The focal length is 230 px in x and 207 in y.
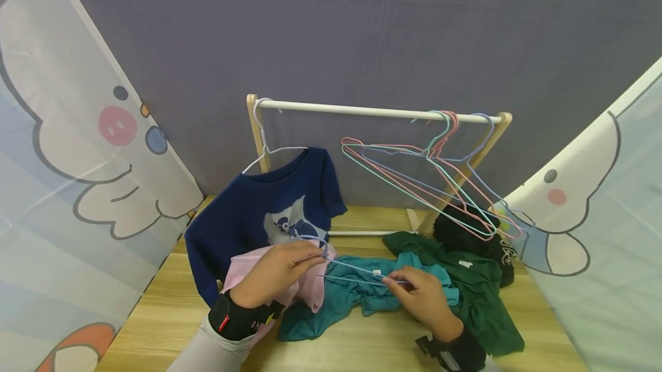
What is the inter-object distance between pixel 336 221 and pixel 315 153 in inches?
11.20

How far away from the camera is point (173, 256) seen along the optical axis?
627 millimetres

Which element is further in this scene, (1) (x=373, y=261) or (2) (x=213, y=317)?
(1) (x=373, y=261)

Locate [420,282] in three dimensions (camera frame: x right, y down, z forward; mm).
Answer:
(153, 186, 406)

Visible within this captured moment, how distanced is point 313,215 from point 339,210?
0.097m

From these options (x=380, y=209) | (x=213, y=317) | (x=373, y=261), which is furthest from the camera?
(x=380, y=209)

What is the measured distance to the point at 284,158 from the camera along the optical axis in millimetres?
644

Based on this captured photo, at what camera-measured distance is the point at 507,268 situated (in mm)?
610

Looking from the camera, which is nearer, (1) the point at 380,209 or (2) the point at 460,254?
(2) the point at 460,254

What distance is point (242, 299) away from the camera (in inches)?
13.49

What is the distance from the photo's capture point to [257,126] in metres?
0.414

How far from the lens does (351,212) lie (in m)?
0.786

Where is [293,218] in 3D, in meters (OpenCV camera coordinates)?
(-0.111, 0.100, 0.652)

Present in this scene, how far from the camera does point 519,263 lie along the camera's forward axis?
672mm

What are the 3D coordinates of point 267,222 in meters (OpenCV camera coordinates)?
(-0.165, 0.103, 0.588)

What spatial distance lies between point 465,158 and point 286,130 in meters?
0.391

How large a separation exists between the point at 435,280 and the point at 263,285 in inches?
11.38

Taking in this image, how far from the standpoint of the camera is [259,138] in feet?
1.414

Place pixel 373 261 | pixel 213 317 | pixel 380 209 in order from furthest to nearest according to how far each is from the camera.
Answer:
pixel 380 209
pixel 373 261
pixel 213 317

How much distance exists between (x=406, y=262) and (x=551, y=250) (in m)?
0.372

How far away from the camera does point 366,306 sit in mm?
549

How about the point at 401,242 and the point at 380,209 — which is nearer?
the point at 401,242

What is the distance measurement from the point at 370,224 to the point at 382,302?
0.268 m
